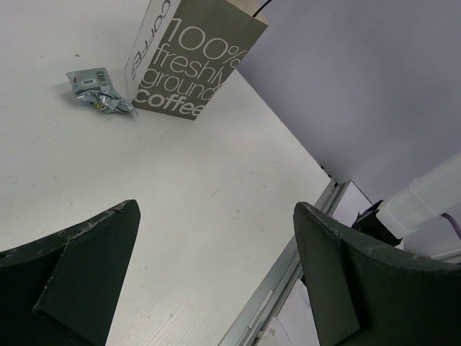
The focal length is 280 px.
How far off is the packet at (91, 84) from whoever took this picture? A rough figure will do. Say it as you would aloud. Forty-four centimetres
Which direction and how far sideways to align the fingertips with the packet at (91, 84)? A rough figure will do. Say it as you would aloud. Twenty centimetres to the left
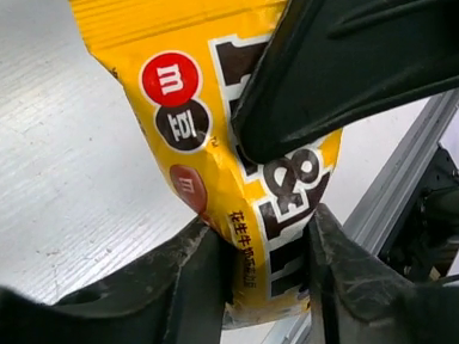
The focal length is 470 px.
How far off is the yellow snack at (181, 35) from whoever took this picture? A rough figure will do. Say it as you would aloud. Ten centimetres
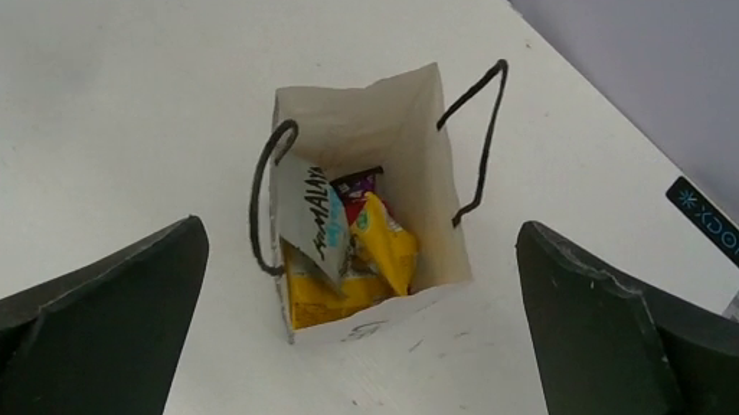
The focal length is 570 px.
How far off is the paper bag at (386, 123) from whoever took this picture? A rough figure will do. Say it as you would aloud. Thirty-eight centimetres
